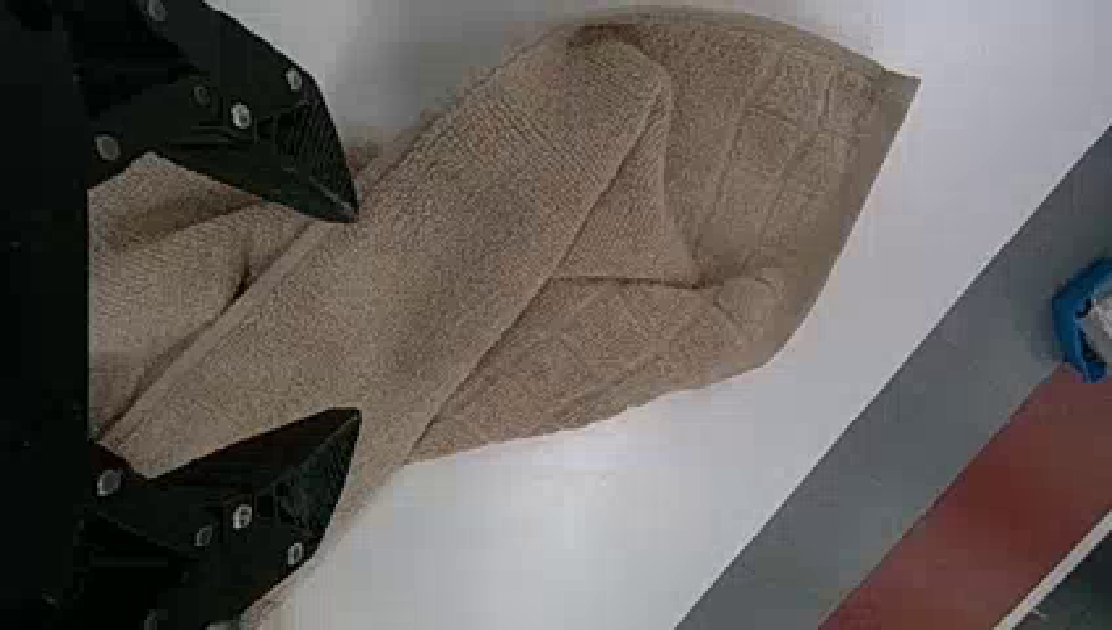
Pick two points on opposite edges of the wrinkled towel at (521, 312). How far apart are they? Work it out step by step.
Real span ≈ 13.9 cm
Edge pixels: (454, 101), (559, 429)
Span in the image = √((559 − 454)² + (429 − 101)²) = 344 px
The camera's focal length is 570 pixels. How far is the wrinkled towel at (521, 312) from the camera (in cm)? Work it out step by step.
Distance = focal length × real span ÷ span in the image = 570 × 13.9 ÷ 344 = 23.0 cm
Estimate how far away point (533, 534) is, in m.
0.307
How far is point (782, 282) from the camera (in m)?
0.261
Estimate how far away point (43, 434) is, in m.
0.096
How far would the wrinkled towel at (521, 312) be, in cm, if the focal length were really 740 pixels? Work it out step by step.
Distance = focal length × real span ÷ span in the image = 740 × 13.9 ÷ 344 = 29.9 cm
